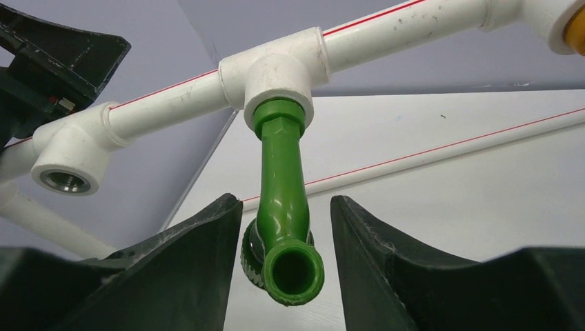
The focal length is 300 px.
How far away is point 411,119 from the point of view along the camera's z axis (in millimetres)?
614

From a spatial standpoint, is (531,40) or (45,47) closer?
(45,47)

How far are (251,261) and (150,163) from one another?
62.2 cm

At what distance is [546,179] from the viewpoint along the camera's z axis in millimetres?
455

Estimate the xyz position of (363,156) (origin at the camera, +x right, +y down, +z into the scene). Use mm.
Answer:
(147, -16, 596)

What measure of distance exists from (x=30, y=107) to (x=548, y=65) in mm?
736

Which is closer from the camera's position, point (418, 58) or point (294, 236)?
point (294, 236)

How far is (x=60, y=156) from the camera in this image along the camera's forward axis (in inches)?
7.22

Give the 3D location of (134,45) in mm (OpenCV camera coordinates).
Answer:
(-324, -249, 616)

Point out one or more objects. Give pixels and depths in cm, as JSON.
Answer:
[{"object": "white plastic pipe rail", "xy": [393, 32], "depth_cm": 15.8}, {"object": "open white tee socket", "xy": [65, 181], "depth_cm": 19.7}]

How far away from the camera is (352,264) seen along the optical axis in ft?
0.37

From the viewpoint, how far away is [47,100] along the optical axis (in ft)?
0.71

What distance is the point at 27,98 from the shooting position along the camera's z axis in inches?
8.15

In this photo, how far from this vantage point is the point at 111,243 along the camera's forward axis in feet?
1.99

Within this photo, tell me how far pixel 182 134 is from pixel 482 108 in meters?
0.67

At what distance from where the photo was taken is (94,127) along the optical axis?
19.6cm

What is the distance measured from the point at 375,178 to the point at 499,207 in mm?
196

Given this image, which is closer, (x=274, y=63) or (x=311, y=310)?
(x=274, y=63)
